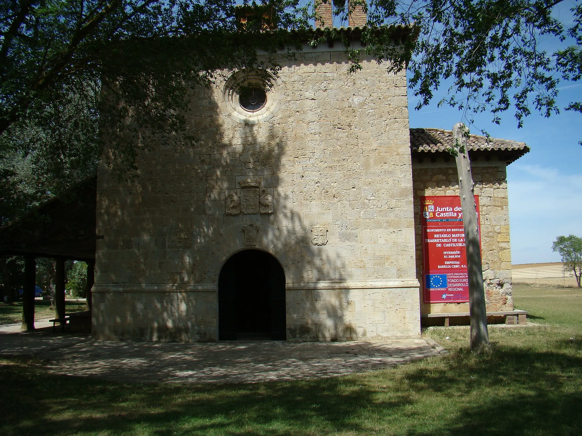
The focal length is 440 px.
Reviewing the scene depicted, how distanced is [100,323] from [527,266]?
272 feet

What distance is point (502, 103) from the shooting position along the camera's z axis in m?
6.15

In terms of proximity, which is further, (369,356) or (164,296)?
(164,296)

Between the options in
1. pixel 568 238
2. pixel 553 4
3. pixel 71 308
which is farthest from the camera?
pixel 568 238

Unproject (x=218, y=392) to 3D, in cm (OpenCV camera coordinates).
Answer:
(-97, 233, 584)

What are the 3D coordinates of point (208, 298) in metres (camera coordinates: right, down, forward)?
(-1.90, 1.85, 10.04)

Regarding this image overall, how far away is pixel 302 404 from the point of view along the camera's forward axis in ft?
17.0

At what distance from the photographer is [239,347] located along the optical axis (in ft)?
31.0

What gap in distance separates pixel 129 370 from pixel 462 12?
7.53m

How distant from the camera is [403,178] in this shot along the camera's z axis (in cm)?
1008

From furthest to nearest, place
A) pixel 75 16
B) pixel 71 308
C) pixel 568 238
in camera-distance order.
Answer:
pixel 568 238 > pixel 71 308 > pixel 75 16

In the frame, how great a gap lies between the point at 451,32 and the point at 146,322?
8559 millimetres

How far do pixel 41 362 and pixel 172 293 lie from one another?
9.55ft

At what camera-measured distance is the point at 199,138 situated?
10414 millimetres

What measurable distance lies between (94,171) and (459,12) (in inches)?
547

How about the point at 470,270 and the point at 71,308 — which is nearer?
the point at 470,270

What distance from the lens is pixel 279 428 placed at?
4.39 m

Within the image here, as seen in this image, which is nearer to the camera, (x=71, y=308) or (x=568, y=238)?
(x=71, y=308)

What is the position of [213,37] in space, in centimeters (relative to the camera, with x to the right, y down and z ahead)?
(-139, -324, 783)

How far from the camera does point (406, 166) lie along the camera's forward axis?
10.1 metres

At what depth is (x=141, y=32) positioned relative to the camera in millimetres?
7613

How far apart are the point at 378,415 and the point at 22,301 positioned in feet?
105

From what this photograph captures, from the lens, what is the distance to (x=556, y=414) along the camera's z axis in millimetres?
4512
